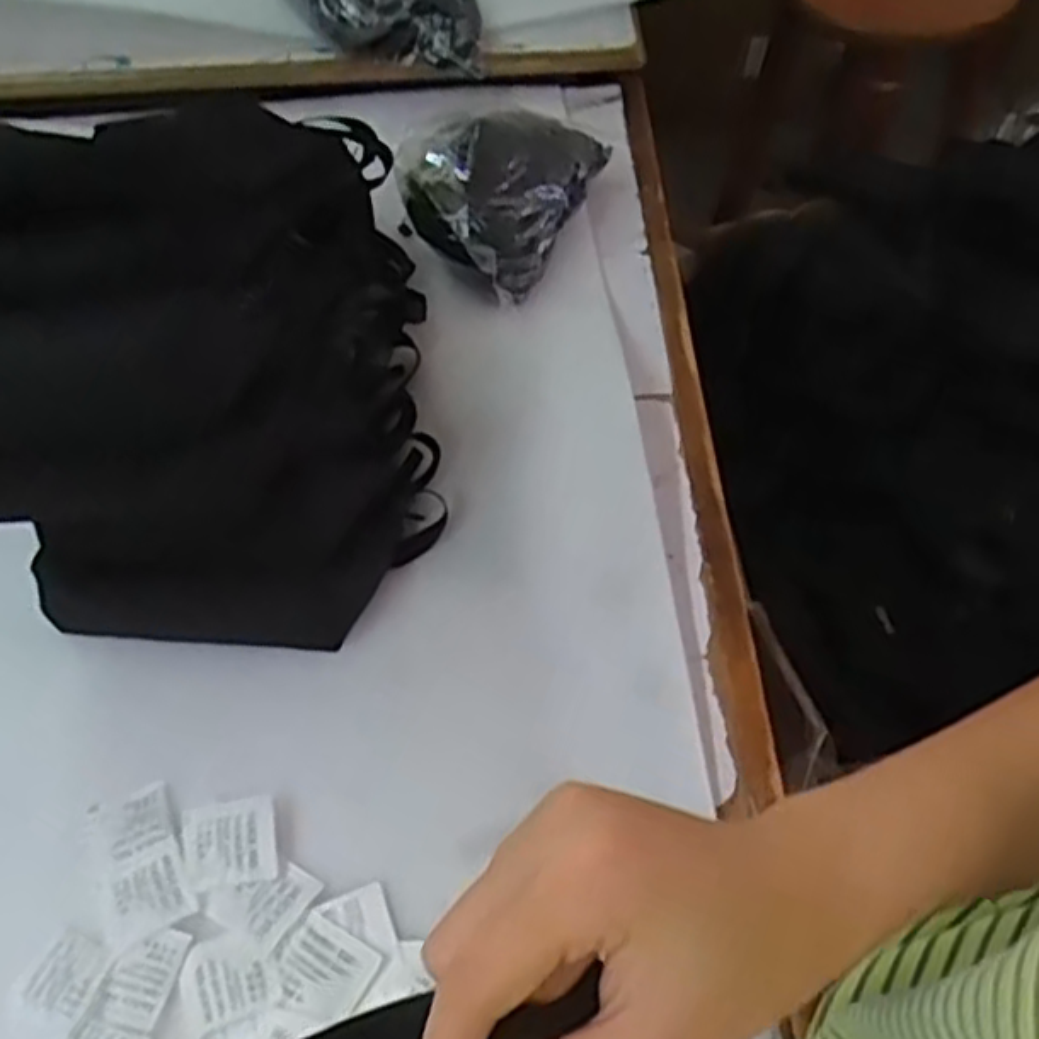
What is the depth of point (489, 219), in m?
0.651
